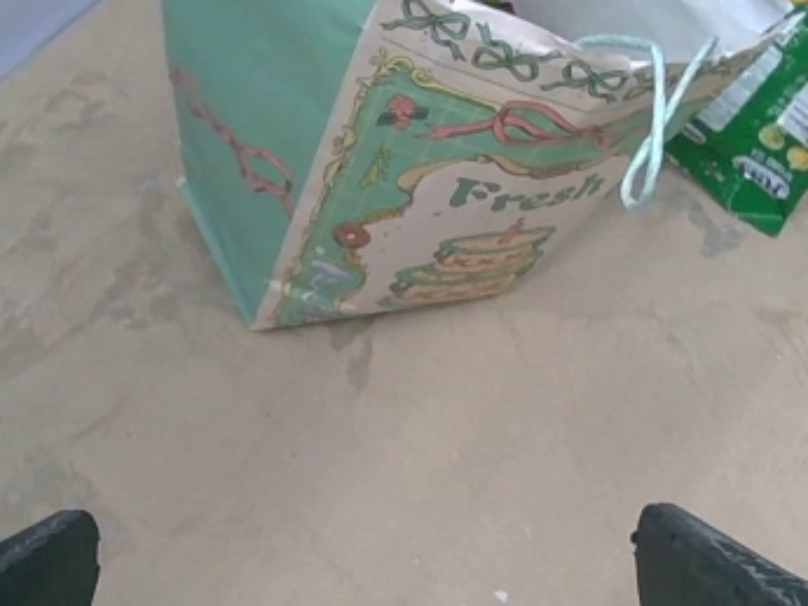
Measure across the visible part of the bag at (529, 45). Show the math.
Actual span ~ 28.1 cm
Endpoints: (169, 70), (769, 29)
Span in pixels = sqrt((769 - 169)**2 + (70 - 29)**2) = 601 px
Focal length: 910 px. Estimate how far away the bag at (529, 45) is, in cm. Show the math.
Distance = focal length * actual span / span in pixels = 910 * 28.1 / 601 = 42.5 cm
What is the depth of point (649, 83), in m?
0.361
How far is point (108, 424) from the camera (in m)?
0.514
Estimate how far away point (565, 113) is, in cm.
36.9
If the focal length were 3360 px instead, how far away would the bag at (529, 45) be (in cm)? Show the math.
Distance = focal length * actual span / span in pixels = 3360 * 28.1 / 601 = 157.1 cm
